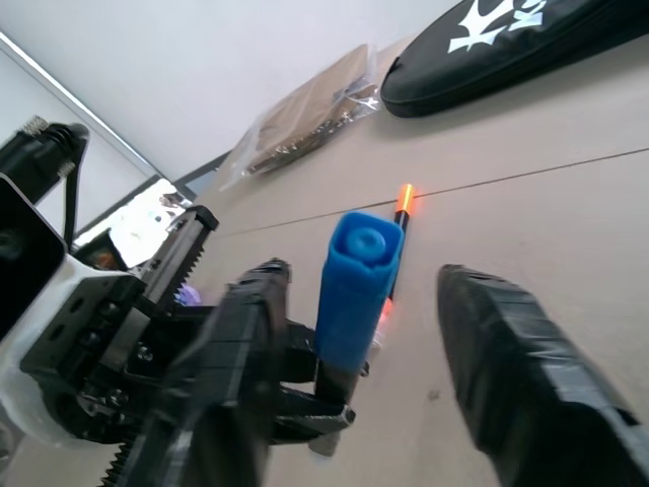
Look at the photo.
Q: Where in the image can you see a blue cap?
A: <355, 285>
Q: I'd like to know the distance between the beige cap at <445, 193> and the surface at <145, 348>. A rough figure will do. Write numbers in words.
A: not visible
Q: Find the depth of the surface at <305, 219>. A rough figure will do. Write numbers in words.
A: seventeen inches
